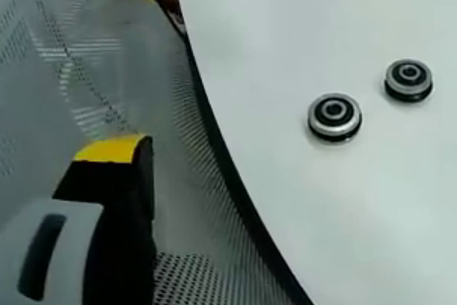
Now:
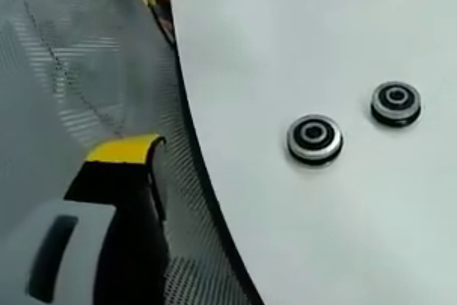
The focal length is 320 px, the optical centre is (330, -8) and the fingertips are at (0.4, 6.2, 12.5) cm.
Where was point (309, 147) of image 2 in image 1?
[330, 123]
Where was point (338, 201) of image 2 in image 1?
[361, 175]
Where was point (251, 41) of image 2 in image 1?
[261, 28]
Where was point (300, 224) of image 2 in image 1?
[326, 199]
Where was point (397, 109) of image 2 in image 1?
[410, 85]
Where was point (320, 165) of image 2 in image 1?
[340, 141]
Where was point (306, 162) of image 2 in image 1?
[328, 138]
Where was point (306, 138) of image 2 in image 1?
[327, 115]
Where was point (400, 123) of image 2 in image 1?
[413, 98]
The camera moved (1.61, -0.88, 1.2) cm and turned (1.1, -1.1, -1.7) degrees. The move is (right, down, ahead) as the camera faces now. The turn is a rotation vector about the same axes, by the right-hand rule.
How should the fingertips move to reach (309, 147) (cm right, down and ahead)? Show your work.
Same point in image 1: (330, 123)
Lens distortion: large, but it has little effect on this depth
Corrected for the turn = (330, 123) rotated by (-1.1, 1.1, 1.7) degrees = (332, 130)
Shift in x = 332 − 309 = 23 px
Pixels from centre = 332 − 330 = 2 px
Depth = (focal length × move right − pixels from centre × move ahead) ÷ shift = (320 × 1.61 − 2 × 1.2) ÷ 23 = (515.2 − 2.4) ÷ 23 = 512.8 ÷ 23 = 22.3 cm
Right of the camera ≈ -1.6 cm
Down from the camera ≈ 11.8 cm
Offset = (right, down, depth) − fingertips = (-1.6, 11.8, 22.3) − (0.4, 6.2, 12.5) = (-2.0, 5.6, 9.8) cm
Between the fingers? no
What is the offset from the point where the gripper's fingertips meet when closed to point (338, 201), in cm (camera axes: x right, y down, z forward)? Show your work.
Same point in image 1: (361, 175)
Lens distortion: too large to triangulate
Depth by eye ≈ 19.1 cm
Right of the camera ≈ 0.6 cm
Down from the camera ≈ 14.7 cm
Offset = (right, down, depth) − fingertips = (0.6, 14.7, 19.1) − (0.4, 6.2, 12.5) = (0.2, 8.5, 6.6) cm
Between the fingers? no
